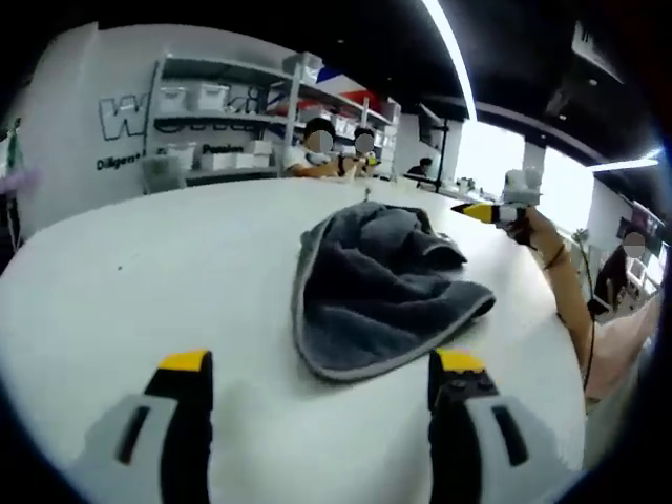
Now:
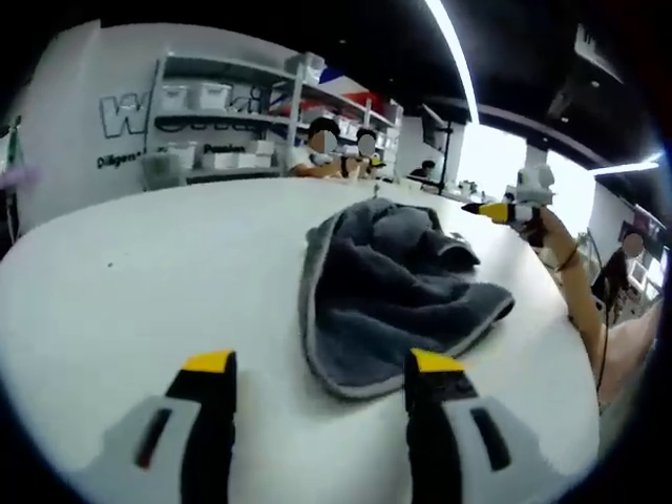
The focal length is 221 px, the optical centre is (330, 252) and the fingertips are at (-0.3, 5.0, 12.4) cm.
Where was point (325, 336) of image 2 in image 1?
[313, 328]
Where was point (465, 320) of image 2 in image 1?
[443, 316]
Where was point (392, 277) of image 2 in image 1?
[375, 277]
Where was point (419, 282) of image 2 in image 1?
[400, 281]
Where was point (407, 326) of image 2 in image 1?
[389, 320]
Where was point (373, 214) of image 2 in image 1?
[360, 218]
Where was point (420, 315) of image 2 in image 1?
[401, 310]
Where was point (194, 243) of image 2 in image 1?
[197, 246]
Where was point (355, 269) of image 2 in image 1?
[342, 270]
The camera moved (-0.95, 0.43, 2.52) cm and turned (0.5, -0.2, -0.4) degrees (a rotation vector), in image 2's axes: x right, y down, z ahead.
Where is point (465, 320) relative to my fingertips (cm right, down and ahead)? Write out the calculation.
Match in image 1: (443, 316)
Lens distortion: too large to triangulate
Depth: about 16.4 cm
Right of the camera: about 12.2 cm
Down from the camera: about 6.1 cm
From the fingertips = (right, down, depth) - fingertips = (12.2, 6.1, 16.4) - (-0.3, 5.0, 12.4) = (12.5, 1.1, 4.0) cm
Between the fingers? no
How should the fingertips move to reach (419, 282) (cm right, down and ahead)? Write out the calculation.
Match in image 1: (400, 281)
Lens distortion: too large to triangulate
Depth: about 19.0 cm
Right of the camera: about 8.2 cm
Down from the camera: about 2.8 cm
From the fingertips = (right, down, depth) - fingertips = (8.2, 2.8, 19.0) - (-0.3, 5.0, 12.4) = (8.5, -2.2, 6.6) cm
Between the fingers? no
